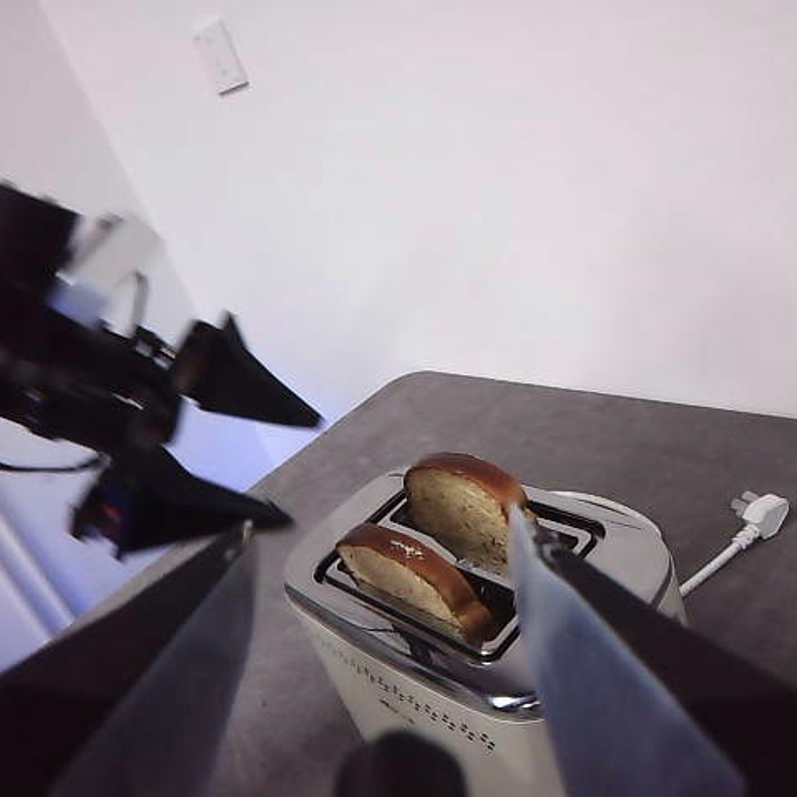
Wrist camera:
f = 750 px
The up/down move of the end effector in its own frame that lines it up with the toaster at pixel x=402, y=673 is 8.7in down.
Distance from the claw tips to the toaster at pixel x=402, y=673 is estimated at 12.5in.
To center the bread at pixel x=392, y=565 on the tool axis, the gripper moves 0.1in right and 6.6in down.
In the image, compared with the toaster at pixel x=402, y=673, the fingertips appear higher.
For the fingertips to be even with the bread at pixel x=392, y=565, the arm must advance 9.9in.
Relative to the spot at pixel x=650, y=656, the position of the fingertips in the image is higher.
